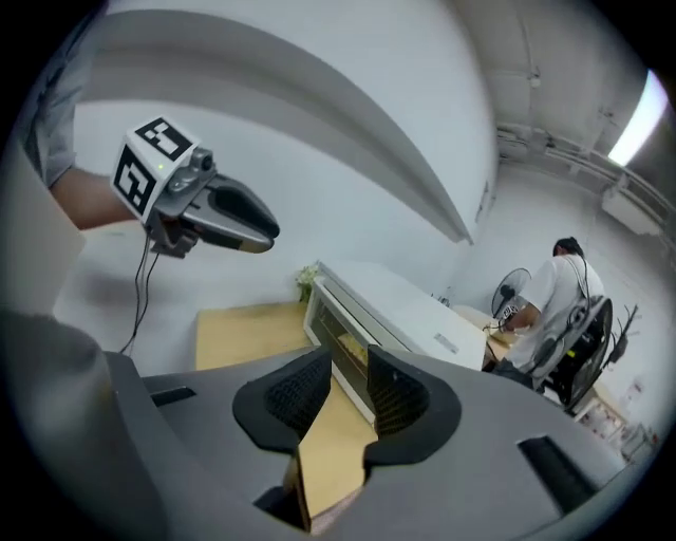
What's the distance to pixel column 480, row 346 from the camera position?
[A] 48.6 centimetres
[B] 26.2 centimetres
B
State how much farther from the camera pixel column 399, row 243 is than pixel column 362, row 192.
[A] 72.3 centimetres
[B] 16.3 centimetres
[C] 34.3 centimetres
C
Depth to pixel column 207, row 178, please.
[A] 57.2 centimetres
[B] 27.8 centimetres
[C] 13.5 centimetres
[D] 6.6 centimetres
C
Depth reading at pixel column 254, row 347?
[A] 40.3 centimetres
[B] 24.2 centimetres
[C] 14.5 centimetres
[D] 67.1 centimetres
A
